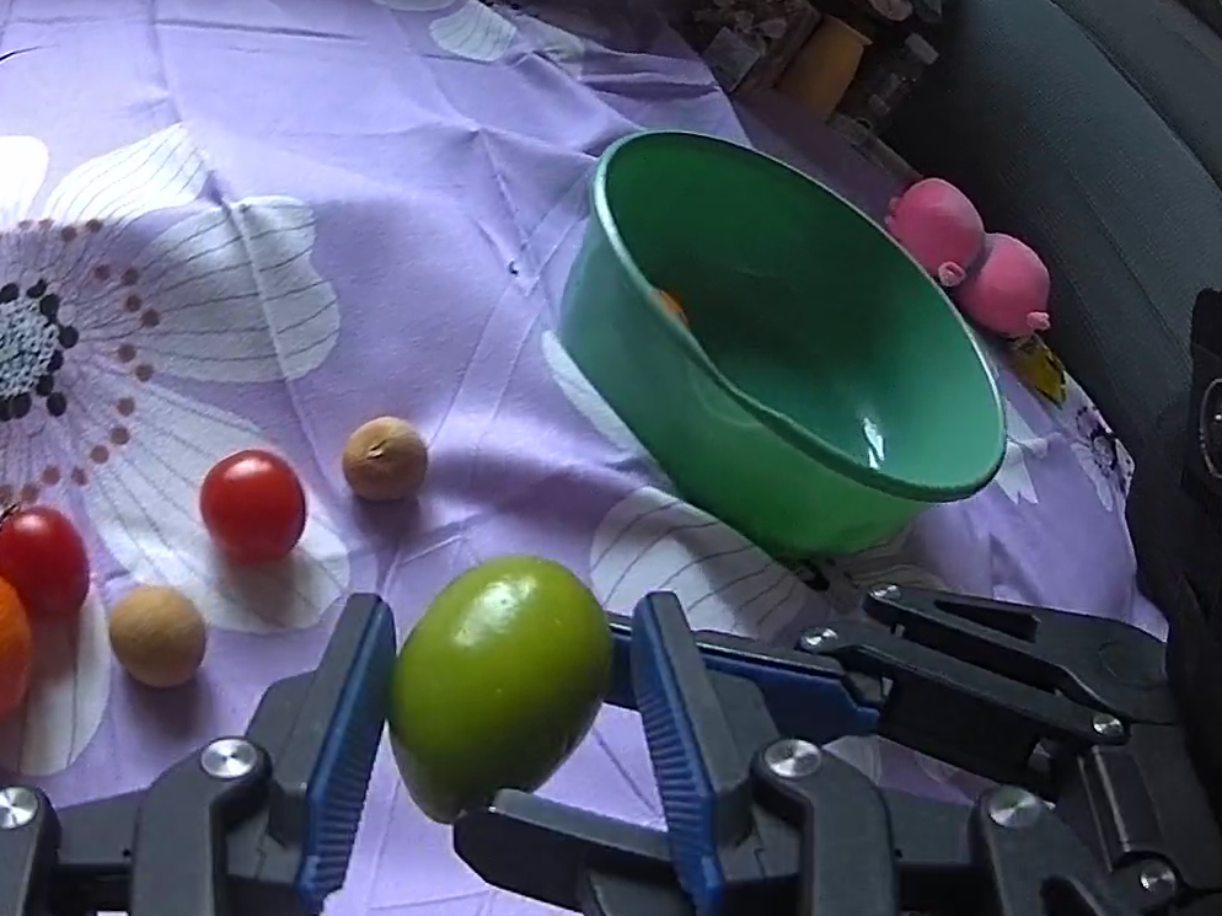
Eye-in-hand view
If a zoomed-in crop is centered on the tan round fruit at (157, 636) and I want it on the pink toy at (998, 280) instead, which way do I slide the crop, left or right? Right
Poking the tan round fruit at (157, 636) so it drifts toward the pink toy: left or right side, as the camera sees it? Left
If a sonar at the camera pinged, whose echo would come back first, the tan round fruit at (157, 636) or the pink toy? The tan round fruit
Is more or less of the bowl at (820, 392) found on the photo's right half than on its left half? More
